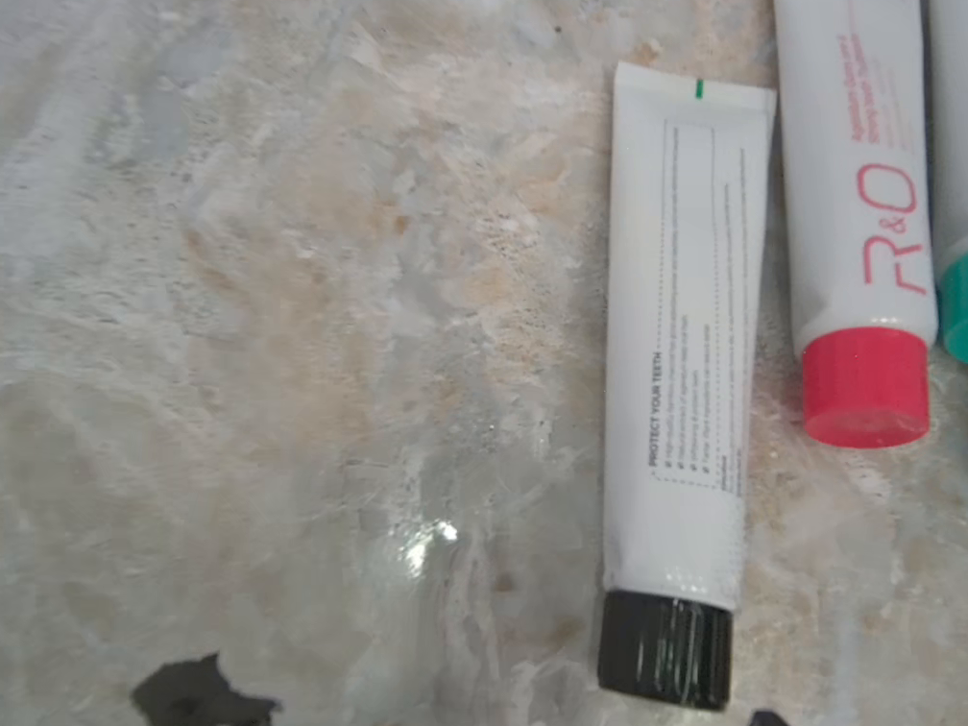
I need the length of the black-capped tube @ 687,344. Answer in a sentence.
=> I'd put the black-capped tube @ 687,344 at 0.151 m.
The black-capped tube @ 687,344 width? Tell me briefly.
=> Close to 0.035 m.
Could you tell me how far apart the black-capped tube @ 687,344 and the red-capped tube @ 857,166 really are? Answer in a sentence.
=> My estimate is 0.066 m.
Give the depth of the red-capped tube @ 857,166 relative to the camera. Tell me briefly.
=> 0.168 m.
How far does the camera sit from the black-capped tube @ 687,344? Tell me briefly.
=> 0.155 m, roughly.
